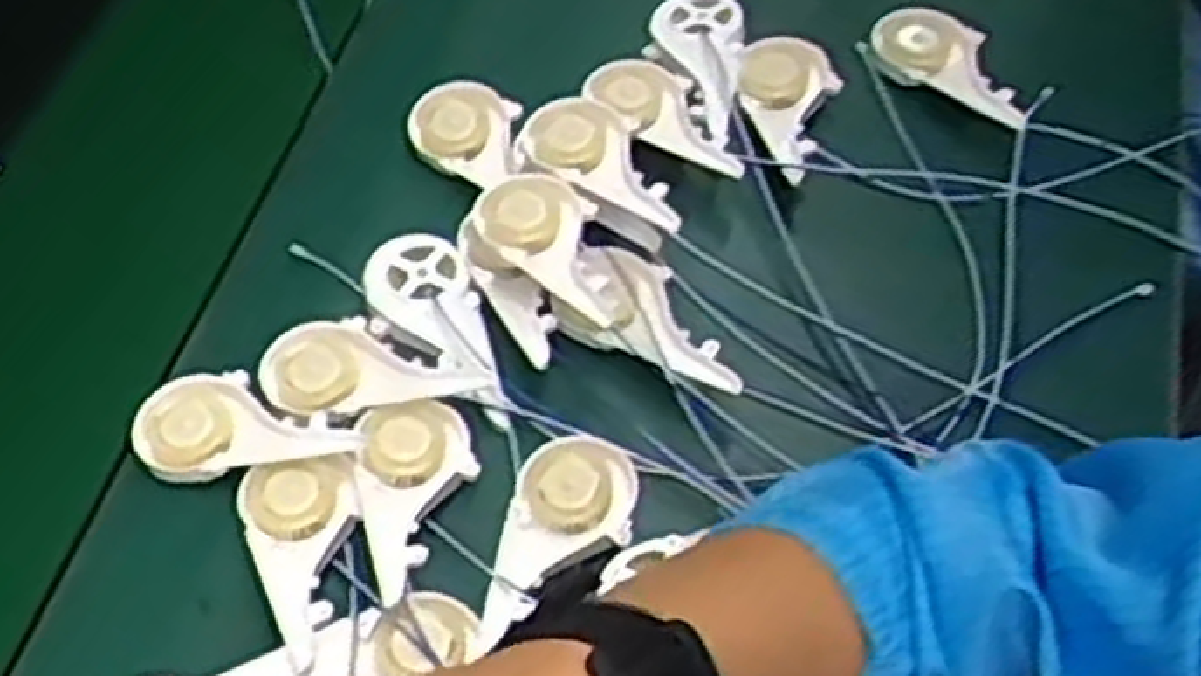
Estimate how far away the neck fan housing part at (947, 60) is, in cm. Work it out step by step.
Edges: (868, 46), (1024, 111)
Physical size ≈ 7.8 cm
Size in pixels = √((1024 - 868)² + (111 - 46)²) = 169 px
Focal length ≈ 1360 px
Depth = focal length · physical size / size in pixels = 1360 · 7.8 / 169 = 62.8 cm
